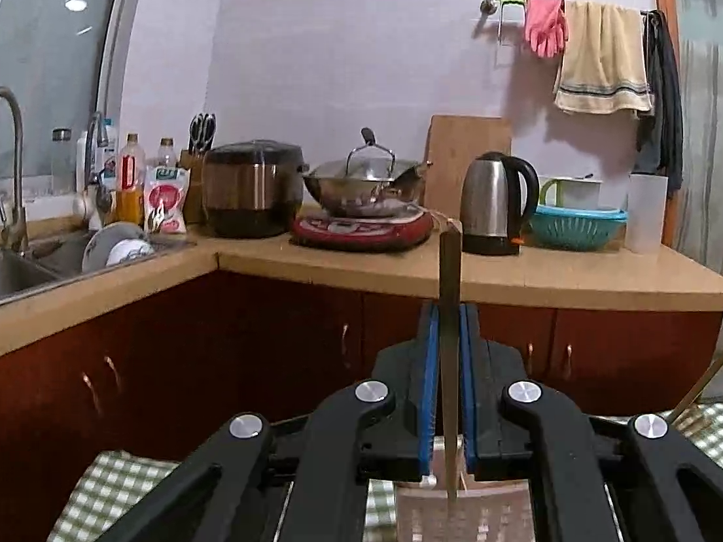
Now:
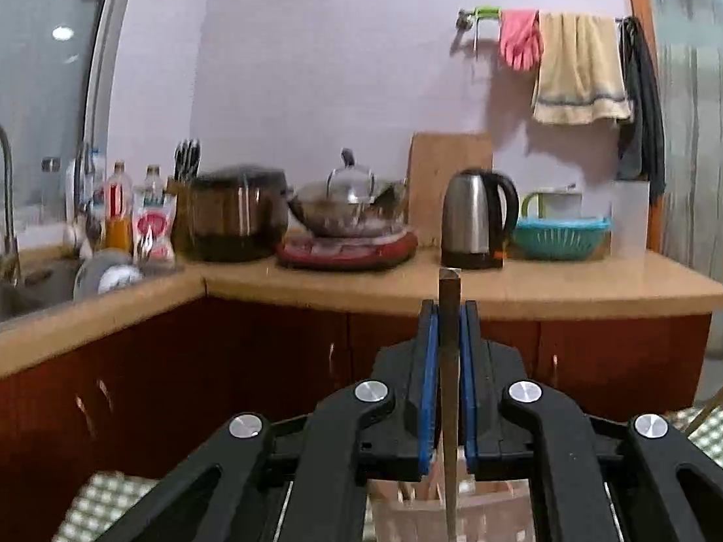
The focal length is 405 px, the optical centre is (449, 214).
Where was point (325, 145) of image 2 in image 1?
[345, 123]
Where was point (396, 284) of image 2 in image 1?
[412, 265]
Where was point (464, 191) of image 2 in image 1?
[484, 174]
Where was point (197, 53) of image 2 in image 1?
[215, 26]
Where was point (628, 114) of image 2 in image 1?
[649, 107]
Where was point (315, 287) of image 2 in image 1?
[331, 266]
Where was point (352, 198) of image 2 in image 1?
[371, 177]
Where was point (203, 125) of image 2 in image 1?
[219, 99]
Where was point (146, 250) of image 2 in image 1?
[157, 223]
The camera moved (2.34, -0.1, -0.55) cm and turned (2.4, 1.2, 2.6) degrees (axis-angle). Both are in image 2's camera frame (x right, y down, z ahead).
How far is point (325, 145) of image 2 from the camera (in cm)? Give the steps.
In image 1: (345, 123)
Lens distortion: small
Corrected for the turn = (345, 123) rotated by (-2.4, -1.2, -2.6) degrees = (333, 145)
Disparity in x = 333 − 325 = 8 px, too small to triangulate
Depth by eye ≈ 131.7 cm
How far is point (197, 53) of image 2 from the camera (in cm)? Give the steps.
In image 1: (215, 26)
Lens distortion: too large to triangulate
Depth by eye ≈ 136.0 cm
